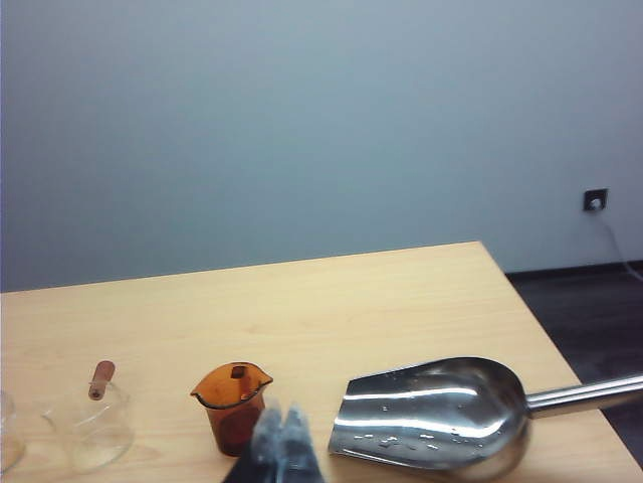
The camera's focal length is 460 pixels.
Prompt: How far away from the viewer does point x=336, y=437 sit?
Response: By my estimate, point x=336, y=437 is 0.40 m from the camera.

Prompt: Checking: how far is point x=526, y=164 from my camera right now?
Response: The distance from the camera to point x=526, y=164 is 1.83 m.

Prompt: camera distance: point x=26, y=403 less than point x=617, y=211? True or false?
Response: True.

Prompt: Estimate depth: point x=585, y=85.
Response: Point x=585, y=85 lies at roughly 1.70 m from the camera.

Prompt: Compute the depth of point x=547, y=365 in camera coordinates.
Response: From the viewpoint of this photo, point x=547, y=365 is 0.47 m away.

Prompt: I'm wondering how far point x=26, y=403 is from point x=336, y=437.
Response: In the real scene, point x=336, y=437 and point x=26, y=403 are separated by 0.36 m, point to point.

